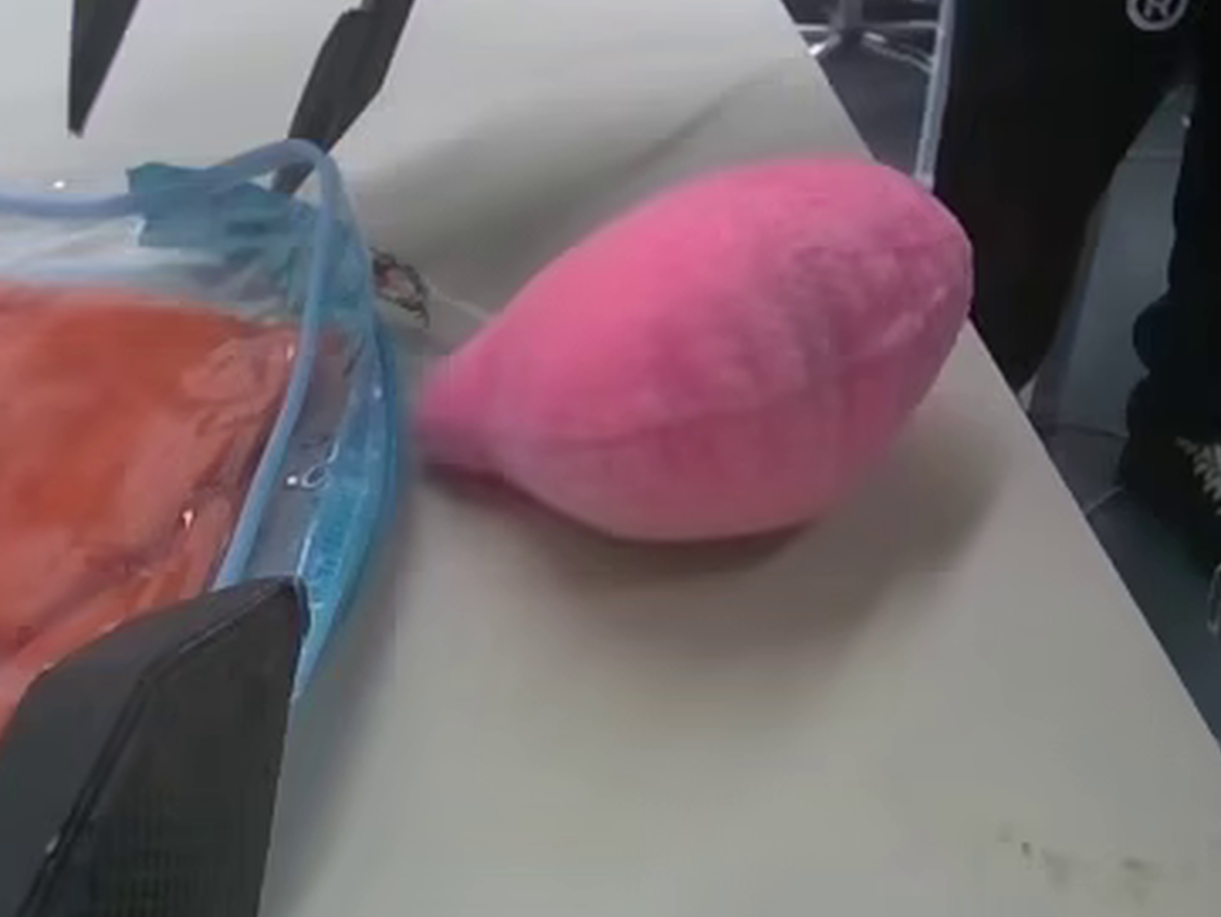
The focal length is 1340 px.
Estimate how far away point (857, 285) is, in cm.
21.0
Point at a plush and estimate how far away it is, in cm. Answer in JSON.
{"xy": [715, 363], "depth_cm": 20.4}
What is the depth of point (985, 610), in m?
0.218
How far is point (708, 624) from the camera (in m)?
0.215
